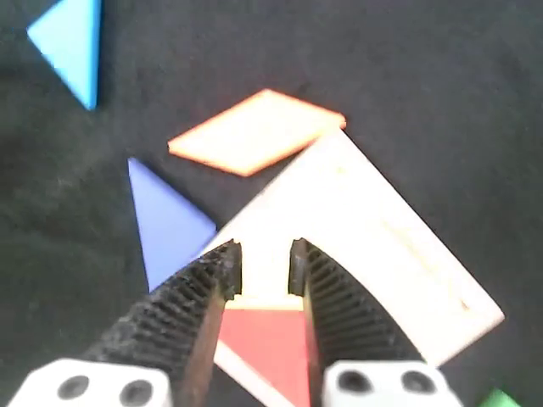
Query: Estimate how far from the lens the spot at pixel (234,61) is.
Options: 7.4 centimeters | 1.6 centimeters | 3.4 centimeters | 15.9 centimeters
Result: 15.9 centimeters
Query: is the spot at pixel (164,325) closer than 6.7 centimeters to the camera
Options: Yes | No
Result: No
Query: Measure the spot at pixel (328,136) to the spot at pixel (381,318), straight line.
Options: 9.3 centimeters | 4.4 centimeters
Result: 9.3 centimeters
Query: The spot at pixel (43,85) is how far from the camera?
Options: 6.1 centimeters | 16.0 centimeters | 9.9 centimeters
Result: 16.0 centimeters
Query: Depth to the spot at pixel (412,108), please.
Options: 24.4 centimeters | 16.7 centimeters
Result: 16.7 centimeters
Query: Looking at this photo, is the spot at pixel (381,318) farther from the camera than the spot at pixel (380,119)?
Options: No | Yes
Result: No
